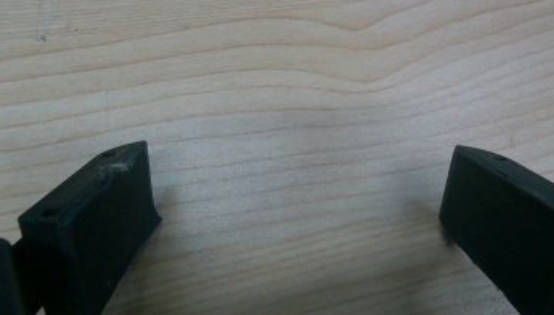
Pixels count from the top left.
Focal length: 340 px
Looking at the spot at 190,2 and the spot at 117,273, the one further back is the spot at 190,2.
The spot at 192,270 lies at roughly 9.1 cm from the camera.
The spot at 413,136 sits 11.1 cm from the camera.
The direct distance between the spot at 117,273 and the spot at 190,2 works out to 10.7 cm.
